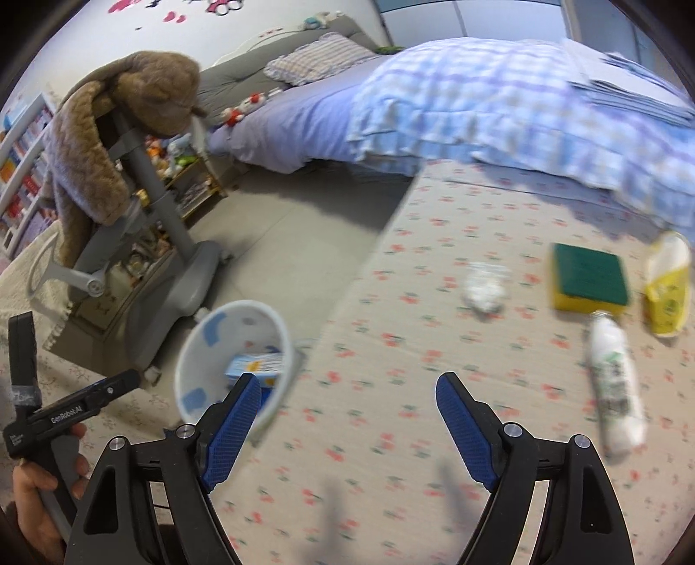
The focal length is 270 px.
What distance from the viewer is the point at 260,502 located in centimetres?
18.5

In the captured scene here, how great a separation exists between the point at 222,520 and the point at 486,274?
1.122ft

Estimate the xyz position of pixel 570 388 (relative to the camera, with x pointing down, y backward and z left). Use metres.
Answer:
(0.067, -0.155, -0.178)

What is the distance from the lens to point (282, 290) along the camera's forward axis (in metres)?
0.781

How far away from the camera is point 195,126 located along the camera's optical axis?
1220 millimetres

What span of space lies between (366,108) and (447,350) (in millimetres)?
452

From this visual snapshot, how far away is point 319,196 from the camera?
100.8cm

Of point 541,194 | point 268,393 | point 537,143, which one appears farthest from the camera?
point 268,393

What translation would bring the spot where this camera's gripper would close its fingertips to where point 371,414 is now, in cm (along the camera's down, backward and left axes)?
(5.2, -7.6, -1.6)

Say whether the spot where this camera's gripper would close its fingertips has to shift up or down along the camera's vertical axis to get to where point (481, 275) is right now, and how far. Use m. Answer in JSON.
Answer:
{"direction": "up", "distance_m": 0.064}

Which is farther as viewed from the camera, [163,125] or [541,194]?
[163,125]

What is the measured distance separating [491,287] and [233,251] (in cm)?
103.4

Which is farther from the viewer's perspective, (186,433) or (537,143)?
(537,143)

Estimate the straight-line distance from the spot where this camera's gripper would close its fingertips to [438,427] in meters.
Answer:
0.102

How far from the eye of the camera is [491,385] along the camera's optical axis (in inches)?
7.27

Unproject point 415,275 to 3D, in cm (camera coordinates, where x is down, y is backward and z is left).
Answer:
(-3.1, -26.5, -6.7)

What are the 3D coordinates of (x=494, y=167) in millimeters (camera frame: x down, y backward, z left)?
(-194, -299, -202)

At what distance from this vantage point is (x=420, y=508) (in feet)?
0.495

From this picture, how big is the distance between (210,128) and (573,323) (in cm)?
182.1

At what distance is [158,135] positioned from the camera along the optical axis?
0.524 metres

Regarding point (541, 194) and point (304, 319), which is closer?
point (541, 194)

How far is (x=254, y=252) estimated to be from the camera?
0.954 metres

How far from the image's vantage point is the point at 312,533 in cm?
15.9

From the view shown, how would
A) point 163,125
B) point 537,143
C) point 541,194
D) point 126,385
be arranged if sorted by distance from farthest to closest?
point 163,125 → point 541,194 → point 537,143 → point 126,385

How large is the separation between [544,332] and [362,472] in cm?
19.2

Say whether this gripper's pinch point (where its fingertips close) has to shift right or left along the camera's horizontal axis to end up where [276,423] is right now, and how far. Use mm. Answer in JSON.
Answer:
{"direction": "left", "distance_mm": 70}

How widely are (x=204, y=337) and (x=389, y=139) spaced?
447 mm
